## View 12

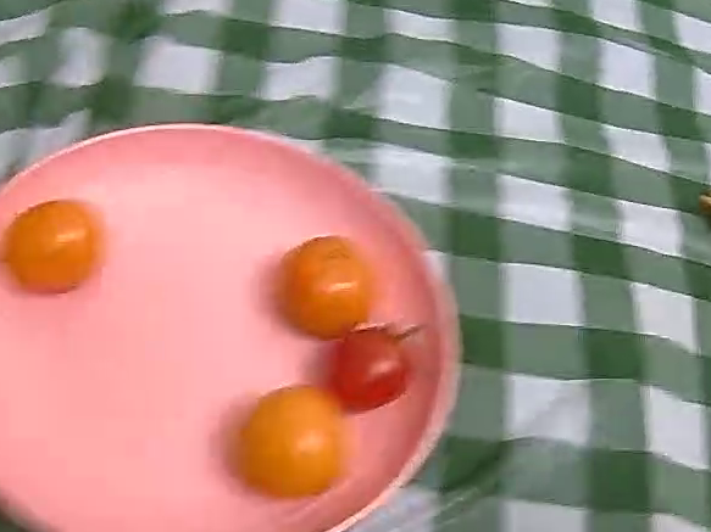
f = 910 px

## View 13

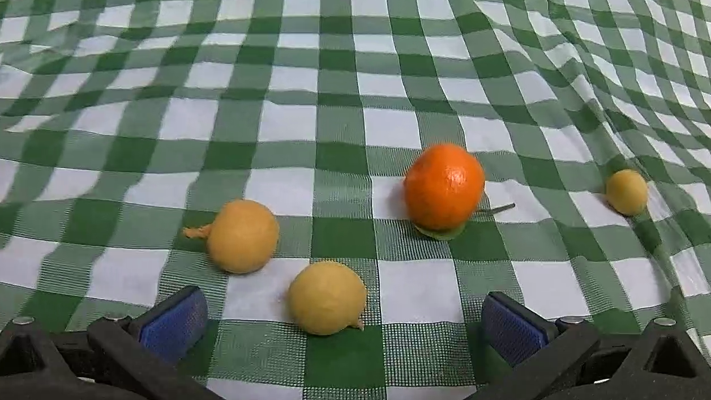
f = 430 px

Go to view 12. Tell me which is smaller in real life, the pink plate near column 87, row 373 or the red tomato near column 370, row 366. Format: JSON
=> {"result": "red tomato"}
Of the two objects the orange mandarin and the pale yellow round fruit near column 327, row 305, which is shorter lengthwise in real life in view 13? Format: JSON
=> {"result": "pale yellow round fruit"}
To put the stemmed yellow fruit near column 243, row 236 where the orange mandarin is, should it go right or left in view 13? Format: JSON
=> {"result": "right"}
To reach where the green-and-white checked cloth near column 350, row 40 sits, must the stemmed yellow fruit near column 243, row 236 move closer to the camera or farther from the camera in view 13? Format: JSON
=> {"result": "farther"}
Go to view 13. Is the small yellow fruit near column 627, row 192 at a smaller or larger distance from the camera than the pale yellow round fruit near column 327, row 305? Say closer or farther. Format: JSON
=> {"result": "farther"}
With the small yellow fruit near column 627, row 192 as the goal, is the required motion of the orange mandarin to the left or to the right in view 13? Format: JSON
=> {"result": "right"}
